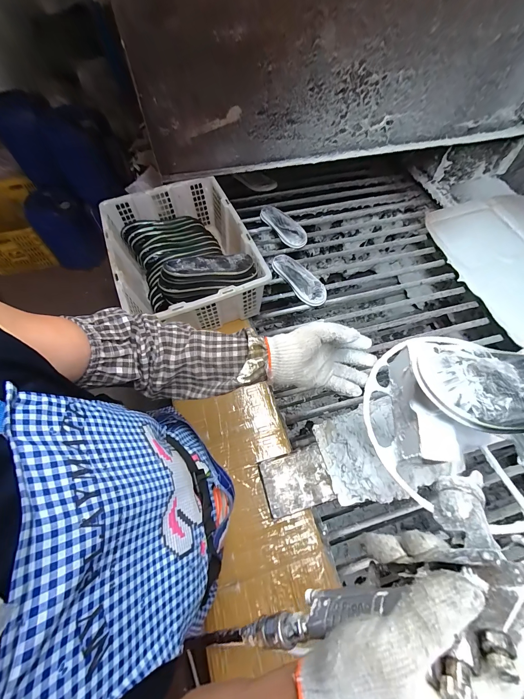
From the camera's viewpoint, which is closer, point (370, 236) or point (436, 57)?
point (436, 57)

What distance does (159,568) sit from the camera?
0.27 meters

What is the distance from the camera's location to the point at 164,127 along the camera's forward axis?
786 millimetres

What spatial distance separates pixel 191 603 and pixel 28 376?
0.912 feet

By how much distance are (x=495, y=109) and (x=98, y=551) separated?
5.189ft

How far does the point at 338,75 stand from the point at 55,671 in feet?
3.94

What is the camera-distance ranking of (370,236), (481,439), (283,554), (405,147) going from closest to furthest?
(481,439) → (283,554) → (405,147) → (370,236)

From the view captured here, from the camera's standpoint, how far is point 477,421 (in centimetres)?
29.6

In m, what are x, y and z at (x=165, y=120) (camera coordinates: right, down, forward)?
(-0.270, -0.640, 0.782)

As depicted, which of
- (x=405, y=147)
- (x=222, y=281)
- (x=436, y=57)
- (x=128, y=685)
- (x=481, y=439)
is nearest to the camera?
(x=128, y=685)

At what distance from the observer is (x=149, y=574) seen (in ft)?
0.85

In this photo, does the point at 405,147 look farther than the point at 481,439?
Yes

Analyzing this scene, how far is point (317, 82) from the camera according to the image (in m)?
0.79

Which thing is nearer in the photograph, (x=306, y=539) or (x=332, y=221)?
(x=306, y=539)

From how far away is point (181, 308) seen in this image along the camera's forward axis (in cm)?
63.4

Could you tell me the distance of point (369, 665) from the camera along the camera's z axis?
15.9 centimetres

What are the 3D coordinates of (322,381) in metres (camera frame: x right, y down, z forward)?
(0.097, 0.051, 0.445)

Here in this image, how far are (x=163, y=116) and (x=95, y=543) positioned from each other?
3.215ft

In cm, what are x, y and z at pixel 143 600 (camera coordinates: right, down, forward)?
(-10.3, 21.8, 24.3)

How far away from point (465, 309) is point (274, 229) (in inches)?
28.06

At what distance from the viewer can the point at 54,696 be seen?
0.541 feet

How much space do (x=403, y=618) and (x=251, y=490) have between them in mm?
469

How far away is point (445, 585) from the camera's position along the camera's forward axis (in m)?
0.16
